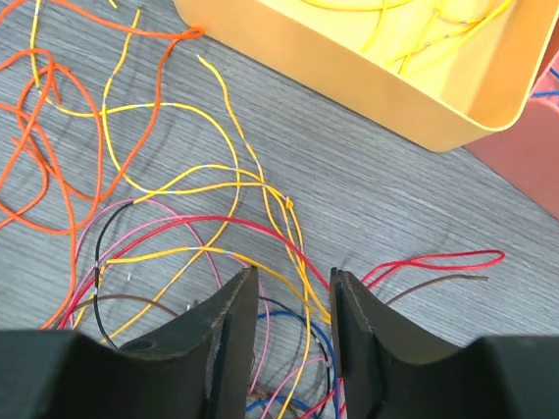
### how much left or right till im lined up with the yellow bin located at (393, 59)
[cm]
Roughly 5.6 centimeters to the right.

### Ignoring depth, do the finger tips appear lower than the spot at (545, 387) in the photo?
No.

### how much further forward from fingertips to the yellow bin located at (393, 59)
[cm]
Roughly 14.1 centimeters ahead of the tips.

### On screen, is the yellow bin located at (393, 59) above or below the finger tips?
In the picture, the yellow bin located at (393, 59) is above the finger tips.

